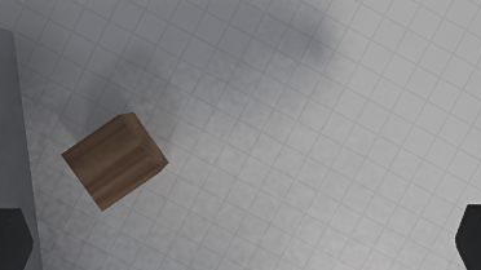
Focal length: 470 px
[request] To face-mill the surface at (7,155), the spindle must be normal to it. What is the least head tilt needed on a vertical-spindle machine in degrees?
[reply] 90
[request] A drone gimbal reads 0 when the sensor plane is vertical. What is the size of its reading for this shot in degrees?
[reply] 85
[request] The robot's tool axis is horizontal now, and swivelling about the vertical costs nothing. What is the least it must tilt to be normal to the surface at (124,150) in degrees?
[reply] 90
